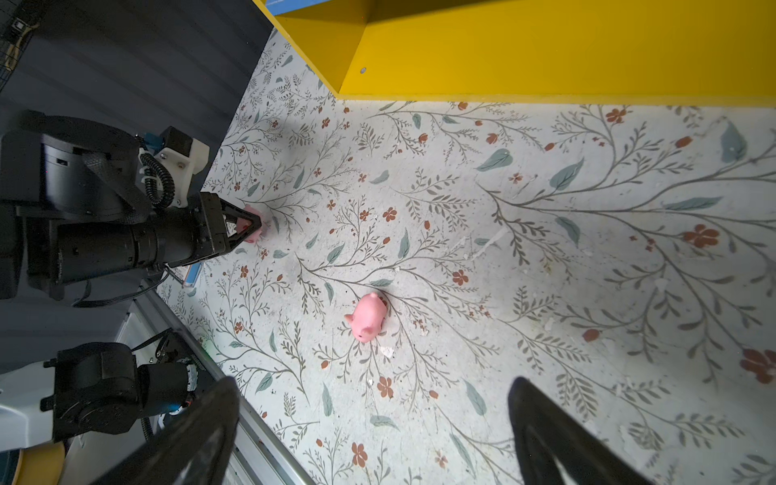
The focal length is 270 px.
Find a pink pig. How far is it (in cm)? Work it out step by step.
Location: (365, 320)
Edges: (352, 333), (383, 302)
Size in the image = sqrt((383 - 352)^2 + (333 - 302)^2) = 44 px
Physical size: about 4.1 cm
Depth = focal length * physical size / size in the image = 270 * 4.1 / 44 = 25.2 cm
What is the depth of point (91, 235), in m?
0.227
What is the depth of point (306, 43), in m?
0.344
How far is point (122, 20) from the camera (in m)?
0.475
